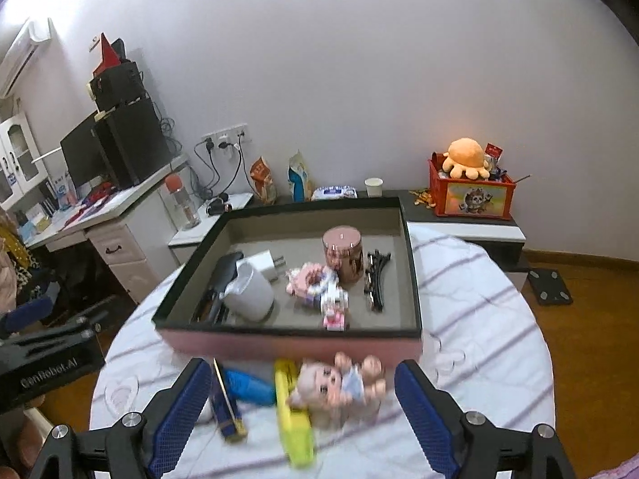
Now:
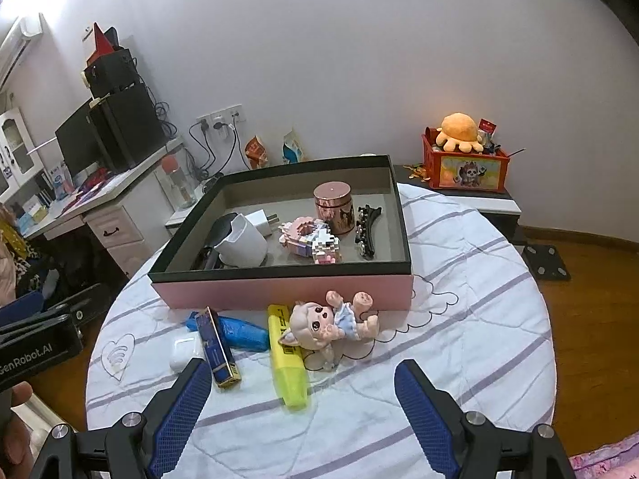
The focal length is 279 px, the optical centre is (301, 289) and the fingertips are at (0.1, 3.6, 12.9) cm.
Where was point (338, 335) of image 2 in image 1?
[346, 401]
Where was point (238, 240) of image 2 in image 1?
[244, 291]
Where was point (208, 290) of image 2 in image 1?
[213, 341]
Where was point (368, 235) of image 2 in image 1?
[377, 284]
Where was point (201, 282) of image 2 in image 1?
[206, 333]
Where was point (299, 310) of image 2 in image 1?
[307, 373]
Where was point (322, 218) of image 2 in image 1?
[330, 266]
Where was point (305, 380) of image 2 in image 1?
[311, 439]
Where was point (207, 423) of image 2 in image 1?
[214, 475]
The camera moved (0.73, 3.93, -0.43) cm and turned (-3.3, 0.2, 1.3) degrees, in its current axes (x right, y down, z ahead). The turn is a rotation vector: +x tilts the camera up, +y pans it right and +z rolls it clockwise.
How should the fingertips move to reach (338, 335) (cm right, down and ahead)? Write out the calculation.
In image 1: (346, 401)
Lens distortion: too large to triangulate
Depth by eye: about 21.4 cm
Right of the camera = (x - centre x) * depth / focal length = (338 - 301) * 21.4 / 279 = 2.8 cm
Down from the camera = (y - centre y) * depth / focal length = (335 - 289) * 21.4 / 279 = 3.5 cm
Offset = (right, down, depth) - fingertips = (2.8, 3.5, 21.4) - (0.1, 3.6, 12.9) = (2.7, -0.1, 8.5) cm
Between the fingers? no
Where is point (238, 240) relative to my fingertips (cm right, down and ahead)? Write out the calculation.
In image 1: (244, 291)
Lens distortion: small
Without the rotation = (244, 291) rotated by (3.3, -0.2, -1.3) degrees = (243, 276)
Disparity in y = 276 - 240 = 36 px
Pixels from centre = 276 - 289 = -13 px
Depth = (focal length * move down - pixels from centre * move ahead) / disparity = (279 * 3.93 - (-13) * (-0.43)) / 36 = (1096.47 - 5.59) / 36 = 1090.88 / 36 = 30.3 cm
Right of the camera: about -7.0 cm
Down from the camera: about -5.5 cm
Offset = (right, down, depth) - fingertips = (-7.0, -5.5, 30.3) - (0.1, 3.6, 12.9) = (-7.1, -9.1, 17.4) cm
Between the fingers? no
